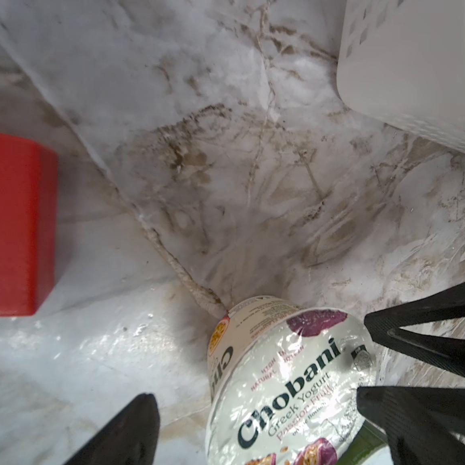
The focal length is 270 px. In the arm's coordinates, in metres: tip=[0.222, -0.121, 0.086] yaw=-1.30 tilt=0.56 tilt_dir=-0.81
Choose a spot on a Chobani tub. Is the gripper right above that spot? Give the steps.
Chobani tub: pixel (290, 358)
Going straight down, the gripper lands at: (250, 375)
Offset right in the picture ~ 0.020 m
Offset up in the picture ~ 0.001 m
Picture right, in the arm's axes = (cos(yaw), sin(yaw)) = (cos(-1.30), sin(-1.30)) = (0.267, -0.964)
Picture up, in the arm's axes = (-sin(yaw), cos(yaw)) = (0.964, 0.267)
Move = offset right * picture right + offset up * picture up = 0.020 * (0.267, -0.964) + 0.001 * (0.964, 0.267) = (0.006, -0.019) m
Target = tip + move = (0.222, -0.121) + (0.006, -0.019) = (0.228, -0.140) m
Distance to move = sqrt(0.006**2 + (-0.019)**2) = 0.01992 m
Lined up (within 0.02 m)? 0.01992 < 0.02, so yes
